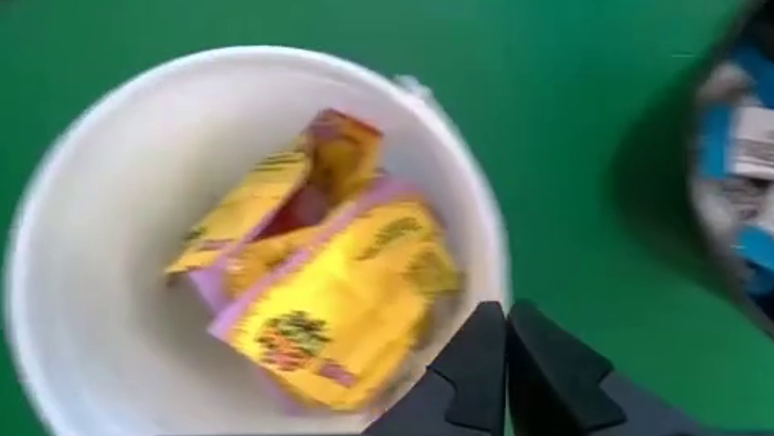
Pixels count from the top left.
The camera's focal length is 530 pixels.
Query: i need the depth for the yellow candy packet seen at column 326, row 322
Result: It's roughly 19.1 cm from the lens.
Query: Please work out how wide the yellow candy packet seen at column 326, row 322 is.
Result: About 8.0 cm across.
